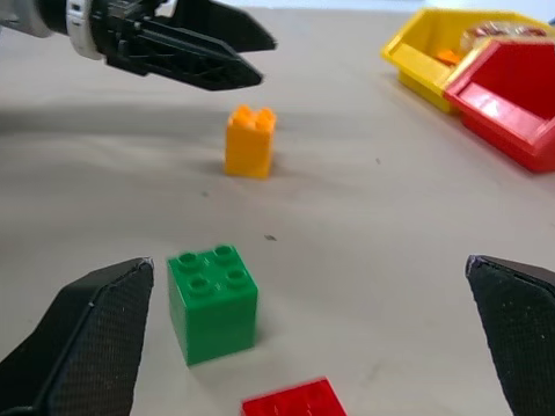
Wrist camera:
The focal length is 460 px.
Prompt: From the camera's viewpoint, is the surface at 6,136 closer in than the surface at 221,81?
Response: No.

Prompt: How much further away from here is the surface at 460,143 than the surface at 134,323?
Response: 324 mm.

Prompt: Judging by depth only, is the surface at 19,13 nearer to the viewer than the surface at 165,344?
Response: No.

